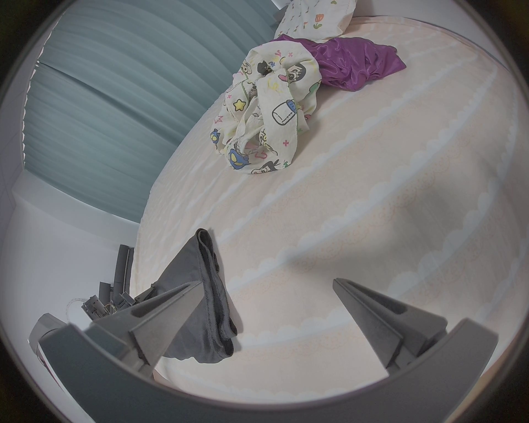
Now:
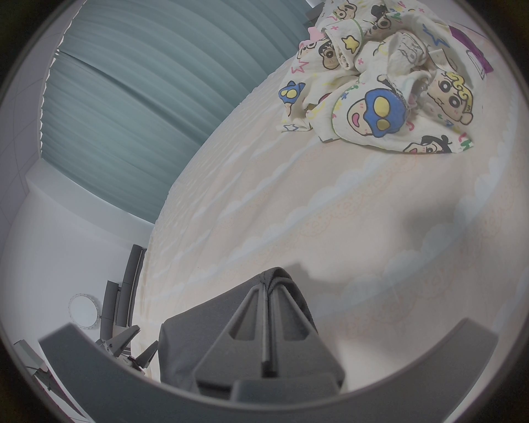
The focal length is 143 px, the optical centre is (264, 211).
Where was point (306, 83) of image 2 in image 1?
[220, 132]
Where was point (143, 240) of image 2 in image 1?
[130, 239]
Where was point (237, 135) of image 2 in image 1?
[200, 148]
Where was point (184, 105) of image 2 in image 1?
[159, 110]
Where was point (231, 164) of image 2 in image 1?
[194, 174]
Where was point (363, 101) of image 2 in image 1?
[228, 153]
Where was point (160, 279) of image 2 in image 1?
[151, 260]
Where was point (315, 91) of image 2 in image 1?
[225, 136]
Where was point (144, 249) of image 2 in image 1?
[131, 248]
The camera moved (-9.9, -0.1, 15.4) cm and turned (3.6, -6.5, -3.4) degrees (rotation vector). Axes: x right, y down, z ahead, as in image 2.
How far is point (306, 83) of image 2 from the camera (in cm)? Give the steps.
Match in image 1: (220, 132)
Lens distortion: too large to triangulate
Estimated depth ≈ 12.8 cm
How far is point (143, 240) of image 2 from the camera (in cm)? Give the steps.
Match in image 1: (130, 239)
Lens distortion: too large to triangulate
Estimated depth ≈ 178.8 cm
